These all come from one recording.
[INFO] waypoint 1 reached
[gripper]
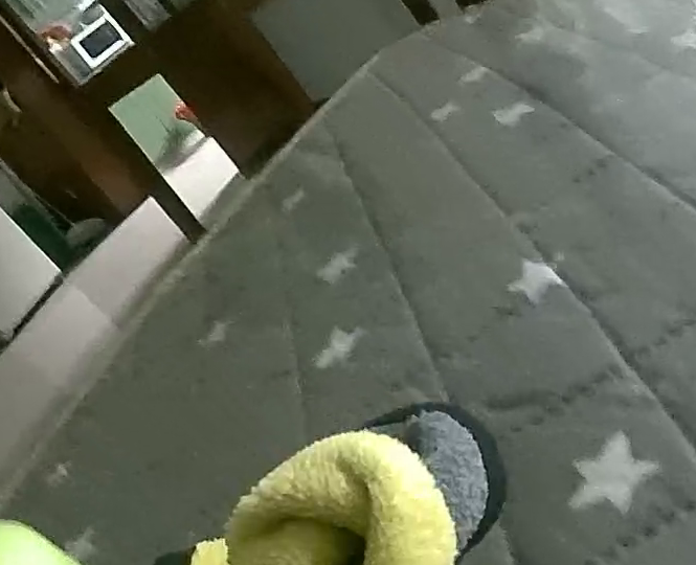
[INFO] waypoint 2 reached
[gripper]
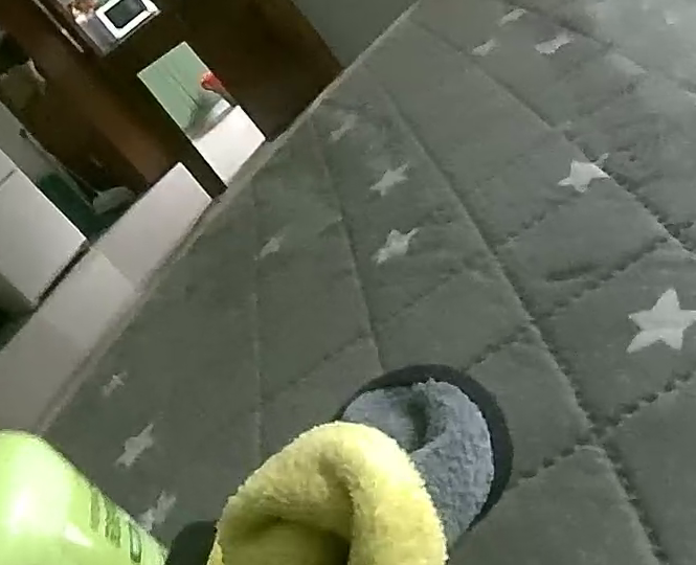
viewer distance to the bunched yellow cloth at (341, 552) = 11 cm
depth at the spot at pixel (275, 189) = 49 cm
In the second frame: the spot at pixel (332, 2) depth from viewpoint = 250 cm
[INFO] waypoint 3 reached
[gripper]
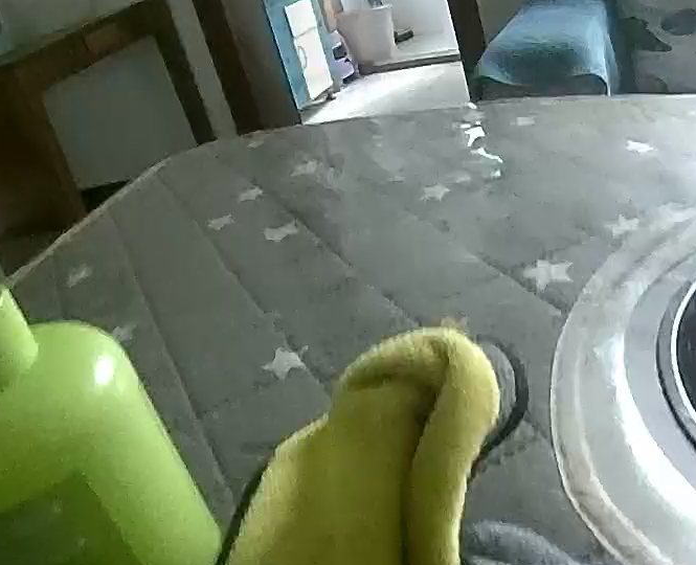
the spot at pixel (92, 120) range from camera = 263 cm
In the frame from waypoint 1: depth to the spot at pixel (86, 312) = 331 cm
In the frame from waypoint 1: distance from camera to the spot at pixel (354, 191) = 44 cm
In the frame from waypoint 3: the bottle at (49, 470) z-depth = 17 cm
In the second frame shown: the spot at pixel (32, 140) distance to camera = 409 cm
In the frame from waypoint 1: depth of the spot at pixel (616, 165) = 30 cm
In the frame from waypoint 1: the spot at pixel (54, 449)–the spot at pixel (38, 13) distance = 410 cm
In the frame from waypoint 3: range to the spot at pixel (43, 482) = 17 cm
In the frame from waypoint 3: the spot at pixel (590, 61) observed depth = 127 cm
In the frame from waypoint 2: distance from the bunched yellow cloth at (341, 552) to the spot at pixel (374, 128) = 38 cm
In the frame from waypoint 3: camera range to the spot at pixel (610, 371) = 29 cm
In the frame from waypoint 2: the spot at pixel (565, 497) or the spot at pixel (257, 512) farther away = the spot at pixel (565, 497)
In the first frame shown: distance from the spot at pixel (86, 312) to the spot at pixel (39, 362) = 30 cm
